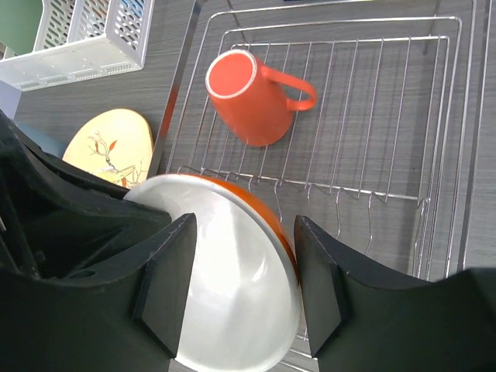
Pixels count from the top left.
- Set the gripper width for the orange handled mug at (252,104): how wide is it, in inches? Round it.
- approx. 3 inches
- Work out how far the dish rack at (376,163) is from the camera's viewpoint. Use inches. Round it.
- approx. 14 inches
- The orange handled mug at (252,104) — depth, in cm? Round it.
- approx. 31 centimetres
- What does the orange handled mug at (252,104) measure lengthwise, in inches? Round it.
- approx. 5 inches
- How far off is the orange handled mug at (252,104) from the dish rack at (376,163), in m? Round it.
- approx. 0.17 metres
